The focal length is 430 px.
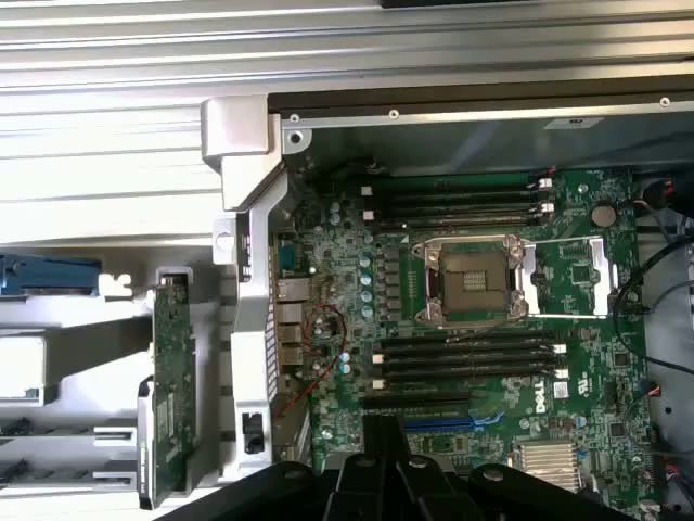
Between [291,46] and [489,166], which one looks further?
[291,46]

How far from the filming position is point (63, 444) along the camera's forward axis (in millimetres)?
365

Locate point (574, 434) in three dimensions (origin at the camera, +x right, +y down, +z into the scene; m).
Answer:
(0.192, 0.142, 0.356)

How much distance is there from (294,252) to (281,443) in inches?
6.36

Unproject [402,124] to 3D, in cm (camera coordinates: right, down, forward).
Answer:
(2.9, -7.2, 21.7)

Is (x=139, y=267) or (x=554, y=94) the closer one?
(x=554, y=94)

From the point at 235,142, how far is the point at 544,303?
0.934 ft

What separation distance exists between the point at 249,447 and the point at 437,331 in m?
0.200

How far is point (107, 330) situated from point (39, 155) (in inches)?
7.86

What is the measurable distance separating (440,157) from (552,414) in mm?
233

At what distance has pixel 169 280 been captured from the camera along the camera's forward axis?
324 mm

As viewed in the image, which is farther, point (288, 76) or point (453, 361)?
point (288, 76)

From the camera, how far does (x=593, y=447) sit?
0.355m

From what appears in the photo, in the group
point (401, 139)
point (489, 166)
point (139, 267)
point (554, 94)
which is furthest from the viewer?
point (139, 267)

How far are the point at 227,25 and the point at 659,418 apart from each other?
1.700ft

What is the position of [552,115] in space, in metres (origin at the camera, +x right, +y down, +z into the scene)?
(0.105, -0.076, 0.216)

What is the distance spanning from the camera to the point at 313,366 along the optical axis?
0.350 m

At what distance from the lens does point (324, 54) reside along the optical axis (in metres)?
0.389

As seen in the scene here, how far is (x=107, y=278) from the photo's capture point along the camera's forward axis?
0.834 ft

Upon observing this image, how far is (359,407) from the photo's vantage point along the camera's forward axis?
14.06 inches

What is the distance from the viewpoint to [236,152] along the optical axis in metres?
0.214

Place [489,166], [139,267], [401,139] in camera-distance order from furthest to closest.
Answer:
[139,267]
[489,166]
[401,139]

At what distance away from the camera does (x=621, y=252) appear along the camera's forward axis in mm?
363
